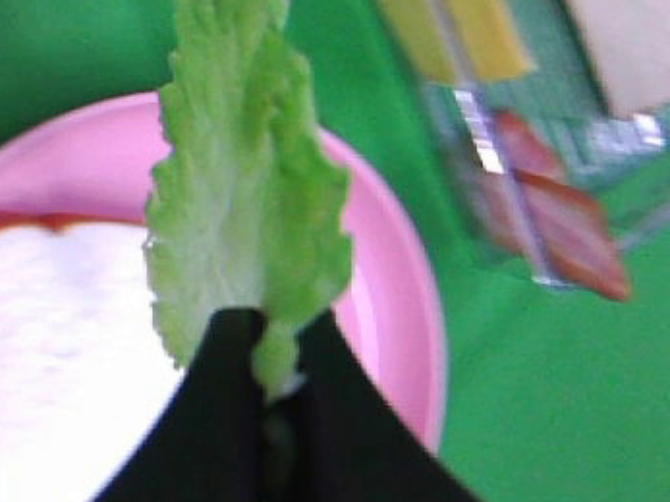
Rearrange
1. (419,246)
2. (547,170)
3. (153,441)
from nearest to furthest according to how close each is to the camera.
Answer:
(153,441) < (419,246) < (547,170)

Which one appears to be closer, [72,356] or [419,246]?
[72,356]

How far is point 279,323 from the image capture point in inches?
4.38

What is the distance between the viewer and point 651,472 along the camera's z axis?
0.473m

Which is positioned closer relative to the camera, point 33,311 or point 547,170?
point 33,311

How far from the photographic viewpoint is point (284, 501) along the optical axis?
0.098m

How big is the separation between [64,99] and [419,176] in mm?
153

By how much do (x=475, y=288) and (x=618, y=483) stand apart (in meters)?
0.119

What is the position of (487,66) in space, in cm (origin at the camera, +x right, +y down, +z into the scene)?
(5.5, -6.6, 34.3)

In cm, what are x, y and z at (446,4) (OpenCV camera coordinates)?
(4.1, -8.9, 34.2)

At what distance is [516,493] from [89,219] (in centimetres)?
22.7

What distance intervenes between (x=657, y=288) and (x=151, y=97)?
0.276m

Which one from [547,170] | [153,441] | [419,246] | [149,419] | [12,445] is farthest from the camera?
[547,170]

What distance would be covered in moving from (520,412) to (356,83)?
6.31 inches

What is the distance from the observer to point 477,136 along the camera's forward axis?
0.367 metres

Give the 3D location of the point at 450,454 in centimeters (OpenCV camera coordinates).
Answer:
(4.7, 8.3, 41.6)

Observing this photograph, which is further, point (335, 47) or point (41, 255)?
point (335, 47)

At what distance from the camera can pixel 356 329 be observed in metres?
0.379

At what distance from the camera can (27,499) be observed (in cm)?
30.0

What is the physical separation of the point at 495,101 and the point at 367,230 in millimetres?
99

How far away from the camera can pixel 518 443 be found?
43.3cm

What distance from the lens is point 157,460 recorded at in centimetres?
8.5

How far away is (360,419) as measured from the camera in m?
0.092
